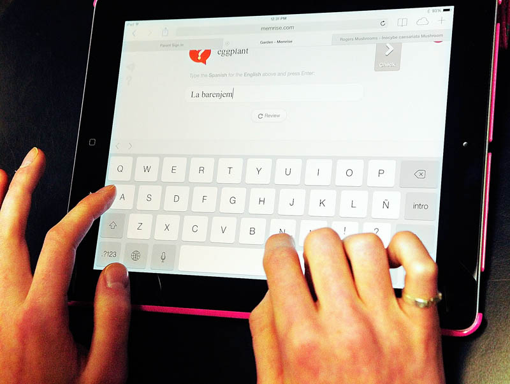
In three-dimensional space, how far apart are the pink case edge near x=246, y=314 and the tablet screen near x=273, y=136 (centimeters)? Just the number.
10.8
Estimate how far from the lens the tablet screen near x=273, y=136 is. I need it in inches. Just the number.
19.5
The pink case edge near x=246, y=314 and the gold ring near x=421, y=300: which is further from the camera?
pink case edge
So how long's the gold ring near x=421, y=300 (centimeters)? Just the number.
1.8
